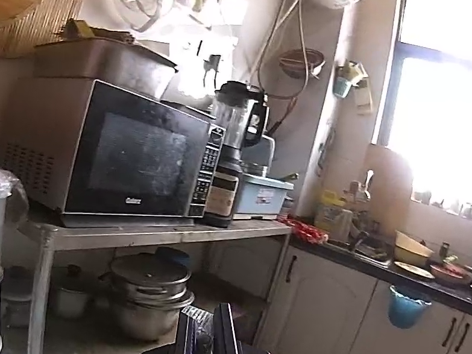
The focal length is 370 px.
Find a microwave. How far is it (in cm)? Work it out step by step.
Location: (96, 152)
Edges: (87, 224), (124, 88)
Size in pixels = √((124 - 87)² + (224 - 88)²) = 141 px
Physical size ≈ 27.9 cm
Distance = focal length · physical size / size in pixels = 370 · 27.9 / 141 = 73.2 cm
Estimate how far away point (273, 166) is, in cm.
188.6
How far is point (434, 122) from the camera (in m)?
1.76
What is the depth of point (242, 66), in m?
1.57
